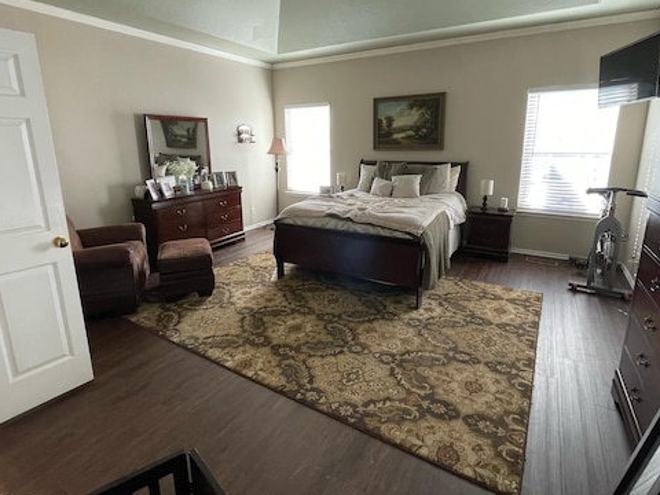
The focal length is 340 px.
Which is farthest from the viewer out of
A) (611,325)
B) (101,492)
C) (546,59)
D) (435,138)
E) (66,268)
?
(435,138)

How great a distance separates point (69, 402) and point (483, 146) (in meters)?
5.13

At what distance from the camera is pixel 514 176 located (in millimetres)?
4611

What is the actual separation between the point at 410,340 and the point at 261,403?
125 centimetres

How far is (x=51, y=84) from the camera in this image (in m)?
3.45

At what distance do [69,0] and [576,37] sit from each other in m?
5.59

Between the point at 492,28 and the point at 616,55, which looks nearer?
the point at 616,55

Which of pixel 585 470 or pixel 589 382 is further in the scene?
pixel 589 382

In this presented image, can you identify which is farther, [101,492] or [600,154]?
[600,154]

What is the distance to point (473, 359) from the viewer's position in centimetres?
262

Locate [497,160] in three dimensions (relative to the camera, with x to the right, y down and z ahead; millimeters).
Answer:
(2333, -1238, 4675)

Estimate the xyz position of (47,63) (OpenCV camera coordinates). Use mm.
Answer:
(-2901, -1897, 3386)

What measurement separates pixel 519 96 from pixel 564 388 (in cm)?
367

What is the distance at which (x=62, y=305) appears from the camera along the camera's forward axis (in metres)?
2.28

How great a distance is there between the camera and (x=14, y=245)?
2.01m

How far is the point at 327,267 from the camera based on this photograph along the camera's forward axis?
3825 millimetres

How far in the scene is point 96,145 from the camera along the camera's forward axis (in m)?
3.91

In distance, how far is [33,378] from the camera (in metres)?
2.22

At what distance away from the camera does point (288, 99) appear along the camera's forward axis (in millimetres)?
6108

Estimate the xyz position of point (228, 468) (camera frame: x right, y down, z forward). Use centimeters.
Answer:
(-51, 109, 184)

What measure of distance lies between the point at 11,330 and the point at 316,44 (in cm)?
478

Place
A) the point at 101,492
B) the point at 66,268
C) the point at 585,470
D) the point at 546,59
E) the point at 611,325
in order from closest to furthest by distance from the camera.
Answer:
the point at 101,492, the point at 585,470, the point at 66,268, the point at 611,325, the point at 546,59

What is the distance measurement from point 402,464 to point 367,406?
15.9 inches
